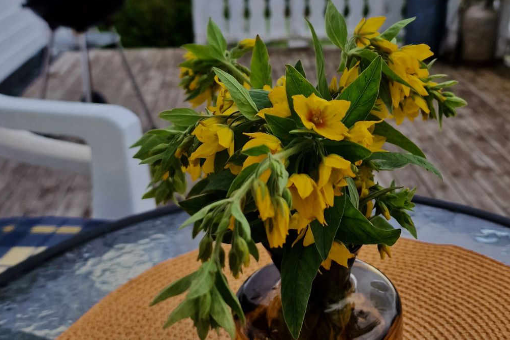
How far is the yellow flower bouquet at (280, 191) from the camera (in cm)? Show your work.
Opposite edges: (213, 22), (213, 329)
True size ≈ 26.8 cm
Apparent size = 329 − 22 = 307 px
Focal length ≈ 560 px
Distance from the camera = focal length × true size / apparent size = 560 × 26.8 / 307 = 48.9 cm
